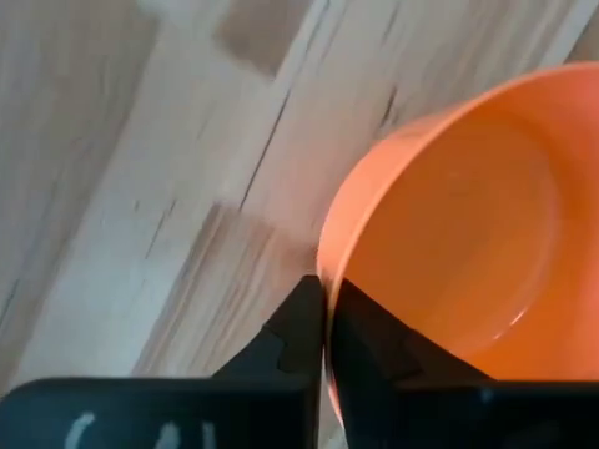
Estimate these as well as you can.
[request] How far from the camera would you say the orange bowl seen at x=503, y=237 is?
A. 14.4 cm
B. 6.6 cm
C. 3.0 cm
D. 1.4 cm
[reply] A. 14.4 cm
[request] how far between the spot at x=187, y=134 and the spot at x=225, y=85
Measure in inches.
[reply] 0.7 in
